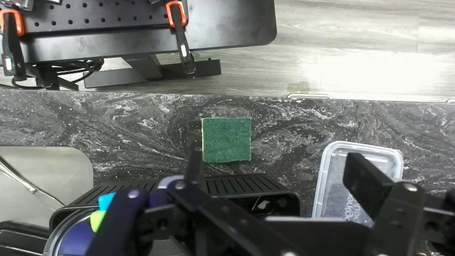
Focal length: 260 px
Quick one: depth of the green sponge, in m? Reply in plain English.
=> Looks like 0.430m.
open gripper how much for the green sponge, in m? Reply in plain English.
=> About 0.082m, judging by the image.
